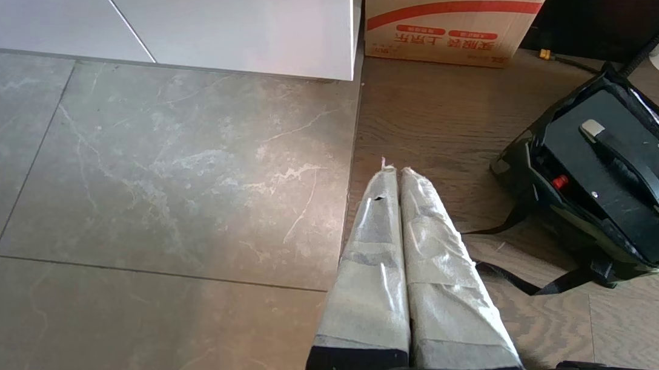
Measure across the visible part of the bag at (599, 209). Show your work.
Actual span ≈ 27.8 cm
Edge pixels: (538, 117), (642, 275)
Span in pixels = √((642 - 538)² + (275 - 117)²) = 189 px
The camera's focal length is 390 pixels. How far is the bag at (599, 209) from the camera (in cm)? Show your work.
Depth = focal length × actual span / span in pixels = 390 × 27.8 / 189 = 57.4 cm
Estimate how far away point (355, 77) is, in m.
0.809
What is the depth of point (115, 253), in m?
0.673
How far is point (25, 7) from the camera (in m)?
0.584
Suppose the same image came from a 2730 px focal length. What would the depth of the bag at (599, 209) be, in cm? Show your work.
Depth = focal length × actual span / span in pixels = 2730 × 27.8 / 189 = 401.6 cm
